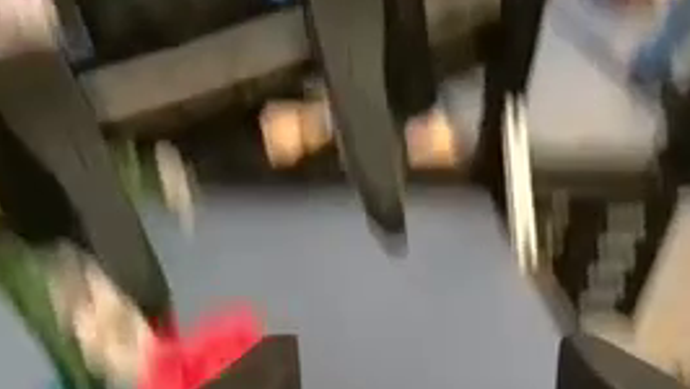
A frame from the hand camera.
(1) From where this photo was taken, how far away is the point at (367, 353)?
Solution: I'd say 67.1 cm.
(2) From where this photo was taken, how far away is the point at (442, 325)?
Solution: I'd say 71.1 cm.
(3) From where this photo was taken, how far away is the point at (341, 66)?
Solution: I'd say 20.1 cm.
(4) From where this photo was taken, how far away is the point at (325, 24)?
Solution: I'd say 20.6 cm.
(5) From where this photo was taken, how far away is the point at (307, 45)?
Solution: I'd say 22.1 cm.
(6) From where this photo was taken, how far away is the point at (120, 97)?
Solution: I'd say 21.7 cm.
